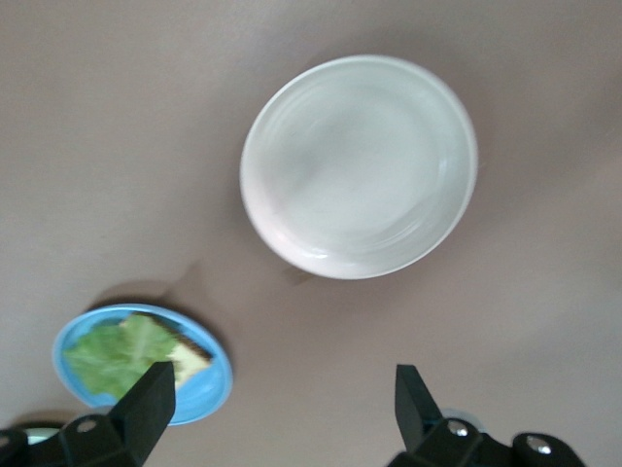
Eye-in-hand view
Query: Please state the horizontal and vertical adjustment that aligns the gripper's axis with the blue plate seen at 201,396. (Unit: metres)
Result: Aligning the claw with the blue plate seen at 201,396 in the gripper's frame takes 0.129 metres left and 0.182 metres down.
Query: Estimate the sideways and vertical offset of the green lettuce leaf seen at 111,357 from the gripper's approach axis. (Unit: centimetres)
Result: To line the gripper up with the green lettuce leaf seen at 111,357 in its own frame, it should move 21.2 centimetres left and 10.5 centimetres down.
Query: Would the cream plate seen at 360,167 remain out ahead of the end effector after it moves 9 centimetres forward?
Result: yes
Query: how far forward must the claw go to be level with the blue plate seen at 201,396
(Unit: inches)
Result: Projected onto the approach axis, the distance from the fingertips to the blue plate seen at 201,396 comes to 11.7 inches.
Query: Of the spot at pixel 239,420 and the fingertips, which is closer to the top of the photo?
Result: The fingertips are nearer the top of the photo than the spot at pixel 239,420.
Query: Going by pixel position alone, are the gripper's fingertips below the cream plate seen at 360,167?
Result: Yes.
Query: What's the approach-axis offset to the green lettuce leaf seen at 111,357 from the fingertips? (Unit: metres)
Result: The remaining forward travel before the fingers are even with the green lettuce leaf seen at 111,357 is 0.243 metres.
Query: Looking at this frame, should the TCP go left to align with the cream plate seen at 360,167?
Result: no
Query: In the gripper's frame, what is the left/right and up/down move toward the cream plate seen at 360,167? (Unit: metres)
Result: To center the cream plate seen at 360,167 on the tool axis, the gripper moves 0.054 metres right and 0.099 metres up.
